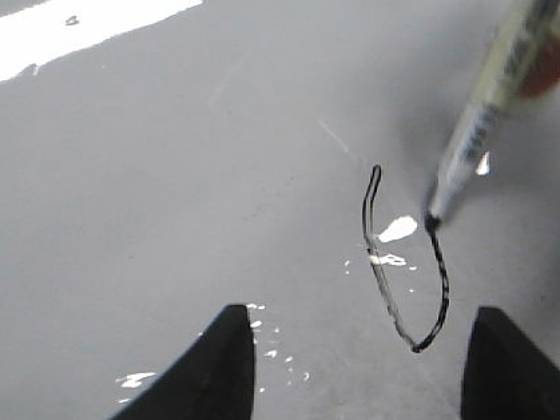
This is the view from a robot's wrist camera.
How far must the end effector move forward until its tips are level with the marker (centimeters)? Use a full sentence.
In the pointing direction, the distance still to close between the jaws and the marker is 12.8 cm.
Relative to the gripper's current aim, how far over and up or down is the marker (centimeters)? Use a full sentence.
The planar move that aligns the end effector with the marker is 5.7 cm right and 3.5 cm up.
